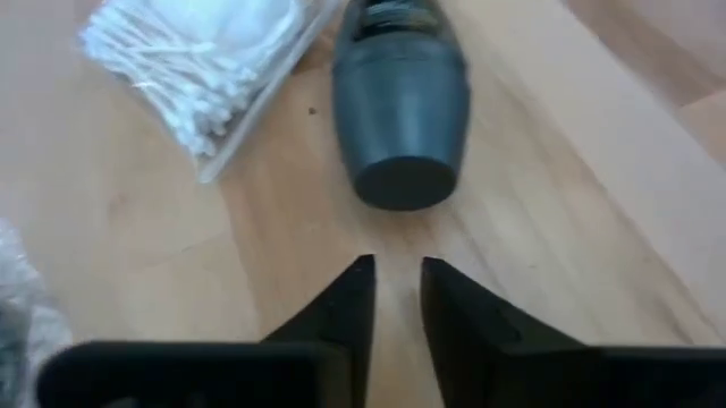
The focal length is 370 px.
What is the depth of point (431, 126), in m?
0.10
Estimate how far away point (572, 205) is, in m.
0.13
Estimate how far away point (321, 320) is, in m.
0.07
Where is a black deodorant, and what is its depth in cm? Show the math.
Pixel: (402, 92)
Edge pixels: (334, 105), (469, 105)
Span in the image = 469 - 334 = 135 px
Physical span ~ 4.1 cm
Depth = focal length * physical span / span in the image = 370 * 4.1 / 135 = 11.2 cm
